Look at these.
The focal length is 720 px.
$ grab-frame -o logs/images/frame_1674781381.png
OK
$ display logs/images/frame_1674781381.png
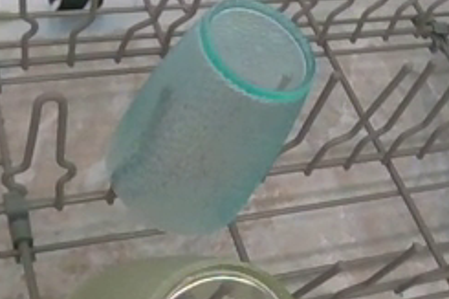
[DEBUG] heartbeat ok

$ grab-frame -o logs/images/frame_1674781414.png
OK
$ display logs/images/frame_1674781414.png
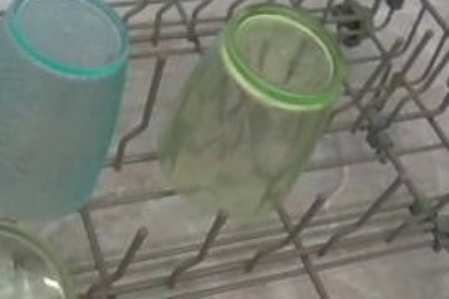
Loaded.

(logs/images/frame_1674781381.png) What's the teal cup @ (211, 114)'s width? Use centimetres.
6.7 cm or so.
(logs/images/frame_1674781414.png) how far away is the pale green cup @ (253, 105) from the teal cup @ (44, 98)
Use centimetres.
9.5 cm
